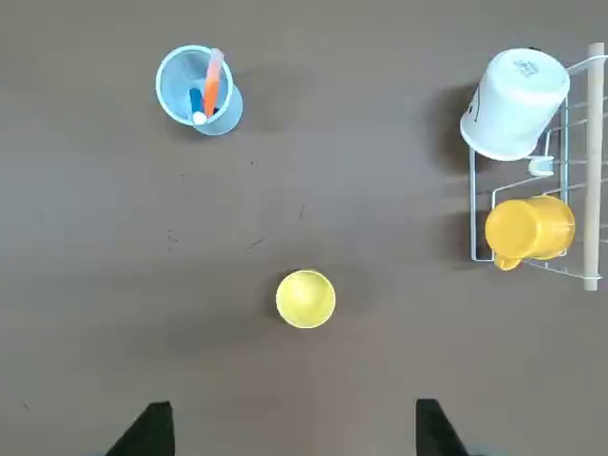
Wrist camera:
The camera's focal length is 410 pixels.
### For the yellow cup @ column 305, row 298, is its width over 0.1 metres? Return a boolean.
false

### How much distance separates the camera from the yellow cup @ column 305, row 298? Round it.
The yellow cup @ column 305, row 298 sits about 23 inches away.

